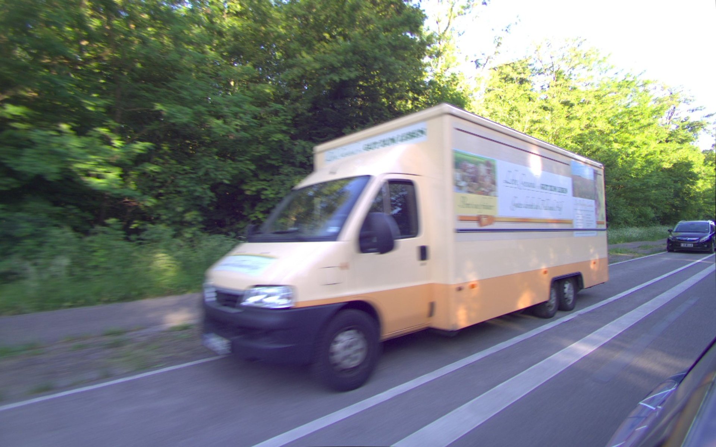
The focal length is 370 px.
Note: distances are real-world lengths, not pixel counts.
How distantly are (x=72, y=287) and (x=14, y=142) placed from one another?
12.4ft

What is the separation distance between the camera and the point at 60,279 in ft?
22.3

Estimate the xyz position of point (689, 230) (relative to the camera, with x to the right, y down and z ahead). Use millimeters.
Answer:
(17271, 557, 18996)

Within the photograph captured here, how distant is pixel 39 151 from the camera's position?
8.29 meters

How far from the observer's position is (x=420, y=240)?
404 centimetres

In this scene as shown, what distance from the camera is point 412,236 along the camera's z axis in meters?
3.94

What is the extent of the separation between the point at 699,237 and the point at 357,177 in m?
22.6

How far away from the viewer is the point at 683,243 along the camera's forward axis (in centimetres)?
1895

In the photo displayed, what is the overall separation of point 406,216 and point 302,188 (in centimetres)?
137

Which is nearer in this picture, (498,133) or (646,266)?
(498,133)

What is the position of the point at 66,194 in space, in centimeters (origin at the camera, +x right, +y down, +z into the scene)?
(-775, -65, 1001)

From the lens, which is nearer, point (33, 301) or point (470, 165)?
point (470, 165)

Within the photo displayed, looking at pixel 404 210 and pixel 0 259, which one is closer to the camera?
pixel 404 210

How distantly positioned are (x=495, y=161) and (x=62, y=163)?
841 centimetres

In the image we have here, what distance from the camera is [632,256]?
16.8 m

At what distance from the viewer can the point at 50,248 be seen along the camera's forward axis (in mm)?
6937

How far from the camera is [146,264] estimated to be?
28.1 feet

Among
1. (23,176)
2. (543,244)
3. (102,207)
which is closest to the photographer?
(543,244)

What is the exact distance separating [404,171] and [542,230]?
274 cm

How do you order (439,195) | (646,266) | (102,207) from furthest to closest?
(646,266), (102,207), (439,195)

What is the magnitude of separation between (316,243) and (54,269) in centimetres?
606

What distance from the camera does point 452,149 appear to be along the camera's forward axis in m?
4.08

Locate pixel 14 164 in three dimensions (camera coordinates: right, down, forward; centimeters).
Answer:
(-694, -107, 759)
